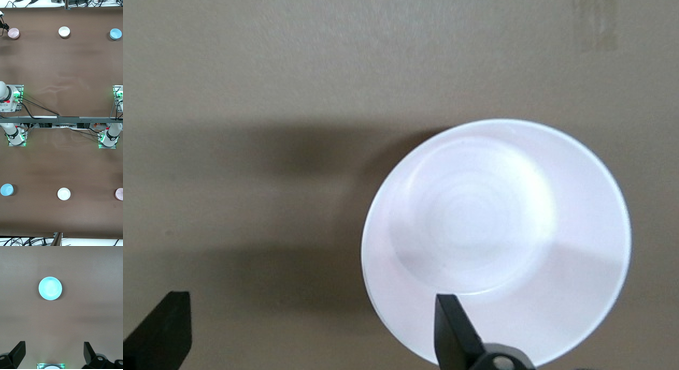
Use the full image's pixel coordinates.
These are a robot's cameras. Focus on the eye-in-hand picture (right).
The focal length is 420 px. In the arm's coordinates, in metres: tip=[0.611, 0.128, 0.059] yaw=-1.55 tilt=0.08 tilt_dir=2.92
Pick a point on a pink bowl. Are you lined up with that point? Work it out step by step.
Pink bowl: pixel (497, 238)
Where the gripper would land: (323, 238)
Offset right in the image ≈ 0.095 m
Offset up in the image ≈ -0.002 m
Image right, in the arm's axes = (cos(yaw), sin(yaw)) = (cos(-1.55), sin(-1.55)) = (0.021, -1.000)
Image up, in the arm's axes = (-sin(yaw), cos(yaw)) = (1.000, 0.021)
Move = offset right × image right + offset up × image up = 0.095 × (0.021, -1.000) + (-0.002) × (1.000, 0.021) = (0.000, -0.095) m
Goal = tip + move = (0.611, 0.128) + (0.000, -0.095) = (0.611, 0.033) m
Distance to move = √(0.000² + (-0.095)²) = 0.095 m
Lined up (within 0.02 m)? 0.095 ≥ 0.02, so no
